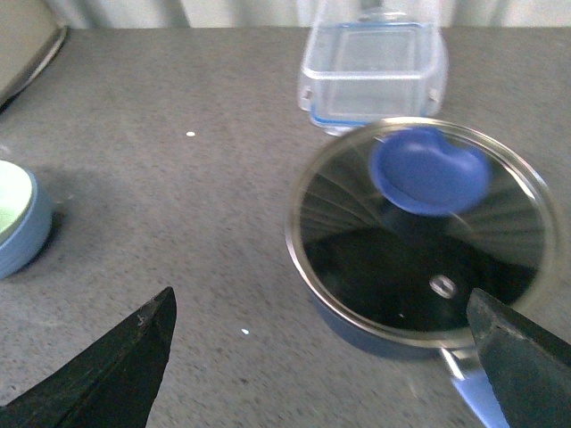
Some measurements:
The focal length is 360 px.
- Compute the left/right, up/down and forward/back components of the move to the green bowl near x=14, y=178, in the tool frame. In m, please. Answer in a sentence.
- Move the gripper 0.292 m left, 0.078 m down and 0.262 m forward.
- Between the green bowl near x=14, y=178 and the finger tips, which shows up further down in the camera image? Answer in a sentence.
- In the camera image, the finger tips appear further down.
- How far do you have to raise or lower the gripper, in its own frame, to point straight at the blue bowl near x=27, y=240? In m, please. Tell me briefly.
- It's 0.119 m down.
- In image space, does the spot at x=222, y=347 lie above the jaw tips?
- No.
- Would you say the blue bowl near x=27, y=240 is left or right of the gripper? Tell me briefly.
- For the blue bowl near x=27, y=240, it's left.
